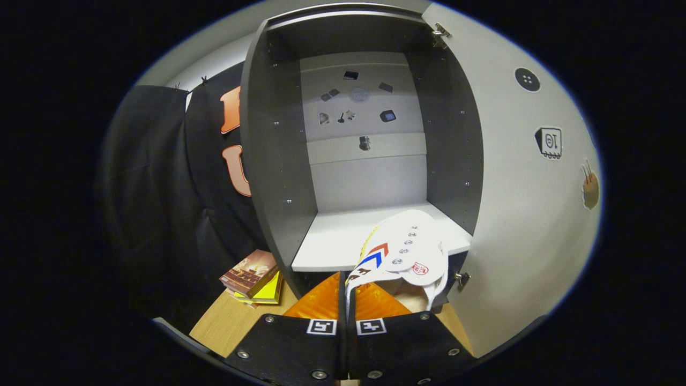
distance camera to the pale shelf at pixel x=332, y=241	32.3 cm
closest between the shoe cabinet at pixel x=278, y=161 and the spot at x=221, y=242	The shoe cabinet at pixel x=278, y=161
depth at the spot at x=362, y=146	45.5 cm
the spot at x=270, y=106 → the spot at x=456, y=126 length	34.4 cm
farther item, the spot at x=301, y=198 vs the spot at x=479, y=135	The spot at x=301, y=198
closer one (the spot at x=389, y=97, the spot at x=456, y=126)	The spot at x=456, y=126
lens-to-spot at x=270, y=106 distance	23.7 cm
